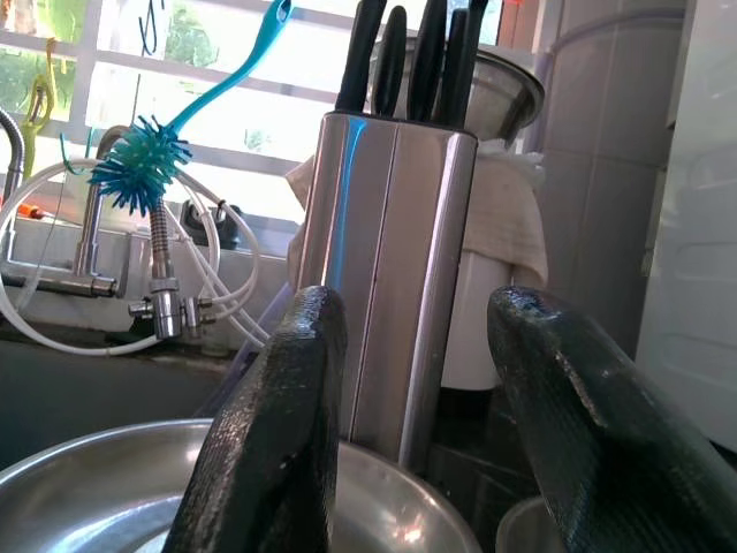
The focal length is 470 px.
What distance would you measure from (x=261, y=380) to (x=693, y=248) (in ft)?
1.596

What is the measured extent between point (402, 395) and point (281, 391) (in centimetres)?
25.1

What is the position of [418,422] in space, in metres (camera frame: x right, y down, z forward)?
(0.034, 0.102, 0.310)

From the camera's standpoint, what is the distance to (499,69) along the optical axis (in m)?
0.446

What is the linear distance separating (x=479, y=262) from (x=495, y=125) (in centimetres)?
14.5

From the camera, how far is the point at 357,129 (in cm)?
30.4

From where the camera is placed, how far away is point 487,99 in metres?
0.460

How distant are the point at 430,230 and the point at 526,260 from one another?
199 mm

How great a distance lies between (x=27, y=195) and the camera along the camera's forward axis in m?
0.547

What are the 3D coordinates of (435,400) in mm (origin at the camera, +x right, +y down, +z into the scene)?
(47, 91, 321)

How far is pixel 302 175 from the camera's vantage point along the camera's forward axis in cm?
48.4

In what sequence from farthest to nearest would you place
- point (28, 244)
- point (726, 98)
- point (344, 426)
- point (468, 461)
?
point (28, 244) → point (726, 98) → point (468, 461) → point (344, 426)

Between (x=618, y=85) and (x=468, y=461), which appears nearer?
(x=468, y=461)

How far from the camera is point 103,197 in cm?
56.0

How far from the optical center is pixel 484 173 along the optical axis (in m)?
0.475

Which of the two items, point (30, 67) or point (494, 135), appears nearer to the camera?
point (494, 135)

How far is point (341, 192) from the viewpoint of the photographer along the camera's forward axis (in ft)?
1.001

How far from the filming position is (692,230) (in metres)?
0.434

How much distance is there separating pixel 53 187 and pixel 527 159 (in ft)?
1.877

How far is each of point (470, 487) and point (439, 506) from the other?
10.7 centimetres

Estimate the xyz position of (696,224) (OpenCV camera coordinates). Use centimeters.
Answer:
(30.9, -4.3, 43.1)

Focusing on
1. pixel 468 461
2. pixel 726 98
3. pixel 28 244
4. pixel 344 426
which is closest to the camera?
pixel 344 426
